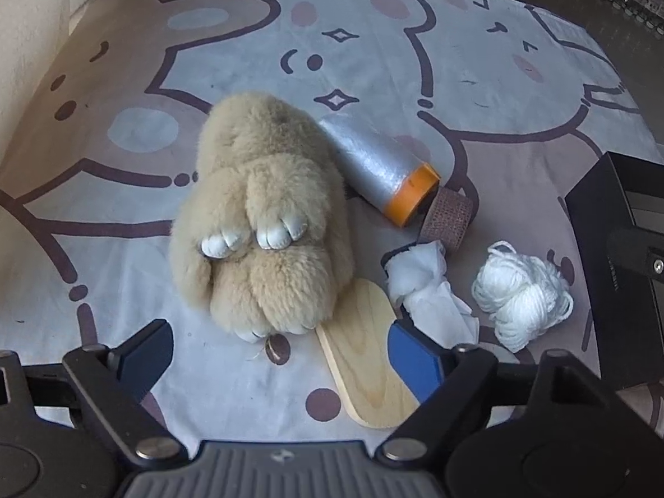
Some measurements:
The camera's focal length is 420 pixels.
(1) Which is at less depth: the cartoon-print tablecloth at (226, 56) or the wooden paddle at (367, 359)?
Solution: the wooden paddle
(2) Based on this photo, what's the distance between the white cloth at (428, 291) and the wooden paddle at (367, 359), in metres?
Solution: 0.053 metres
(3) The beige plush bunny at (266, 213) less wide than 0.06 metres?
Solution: no
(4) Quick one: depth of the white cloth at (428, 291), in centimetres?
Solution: 23.1 centimetres
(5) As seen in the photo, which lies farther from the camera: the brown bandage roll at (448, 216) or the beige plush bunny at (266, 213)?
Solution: the brown bandage roll
